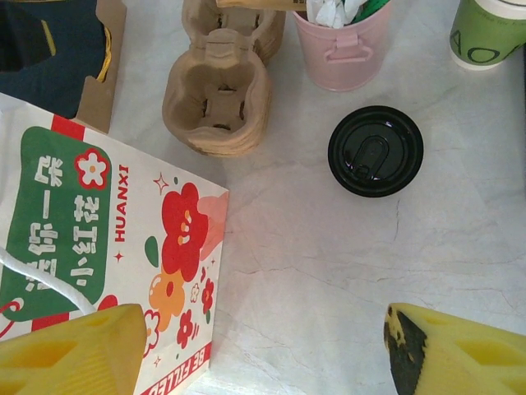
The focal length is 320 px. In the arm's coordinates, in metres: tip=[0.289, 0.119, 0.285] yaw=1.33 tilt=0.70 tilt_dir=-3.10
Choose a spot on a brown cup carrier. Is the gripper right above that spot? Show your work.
Brown cup carrier: pixel (216, 104)
Spot straight below the gripper: (320, 281)
Gap right in the picture: about -0.104 m
Gap up in the picture: about 0.197 m
Picture right, in the arm's axes = (cos(yaw), sin(yaw)) = (cos(1.33), sin(1.33)) = (0.238, 0.971)
Picture up, in the arm's axes = (-sin(yaw), cos(yaw)) = (-0.971, 0.238)
Move = gap right * picture right + gap up * picture up = -0.104 * (0.238, 0.971) + 0.197 * (-0.971, 0.238) = (-0.216, -0.054) m
New position = tip + move = (0.289, 0.119) + (-0.216, -0.054) = (0.073, 0.065) m
Distance to move = sqrt((-0.216)^2 + (-0.054)^2) = 0.223 m
Lined up (within 0.02 m)? 0.223 >= 0.02, so no
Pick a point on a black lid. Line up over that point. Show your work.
Black lid: pixel (376, 143)
Spot straight below the gripper: (320, 281)
Gap right in the picture: about 0.066 m
Gap up in the picture: about 0.140 m
Picture right, in the arm's axes = (cos(yaw), sin(yaw)) = (cos(1.33), sin(1.33)) = (0.238, 0.971)
Picture up, in the arm's axes = (-sin(yaw), cos(yaw)) = (-0.971, 0.238)
Move = gap right * picture right + gap up * picture up = 0.066 * (0.238, 0.971) + 0.140 * (-0.971, 0.238) = (-0.120, 0.097) m
New position = tip + move = (0.289, 0.119) + (-0.120, 0.097) = (0.169, 0.216) m
Distance to move = sqrt((-0.120)^2 + 0.097^2) = 0.154 m
Lined up before moving (within 0.02 m)? 0.154 >= 0.02, so no
